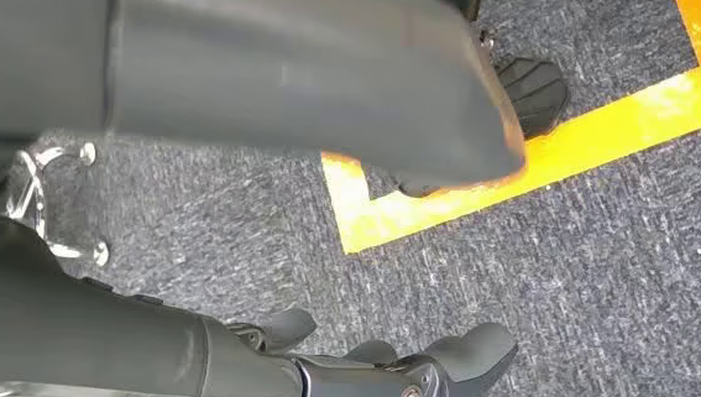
The distance between the lens and the spot at (552,156) is 22 inches.
The spot at (339,290) appears at a camera distance of 28 inches.
The direct distance between the spot at (665,150) and the spot at (271,183) works out to 20 inches.
From the lens, the spot at (665,150) is about 20 inches away.
The distance between the lens and the spot at (271,183) is 31 inches.
The range from the camera to the spot at (255,273) is 31 inches.
The estimated depth of the spot at (610,165) from the camera is 21 inches.
